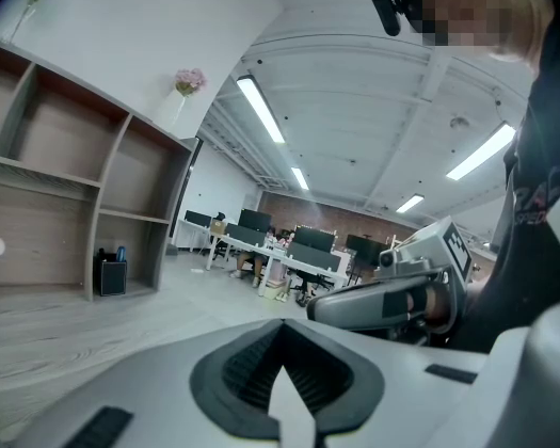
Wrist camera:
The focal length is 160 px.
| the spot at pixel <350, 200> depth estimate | 4.11 meters. |
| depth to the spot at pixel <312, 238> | 2.14 meters. |
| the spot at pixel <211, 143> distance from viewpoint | 3.19 meters. |
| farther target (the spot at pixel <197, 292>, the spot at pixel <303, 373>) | The spot at pixel <197, 292>. |
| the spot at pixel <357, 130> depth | 1.91 meters. |
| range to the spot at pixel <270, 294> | 2.24 meters. |
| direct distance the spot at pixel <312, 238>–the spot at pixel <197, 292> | 1.62 meters. |
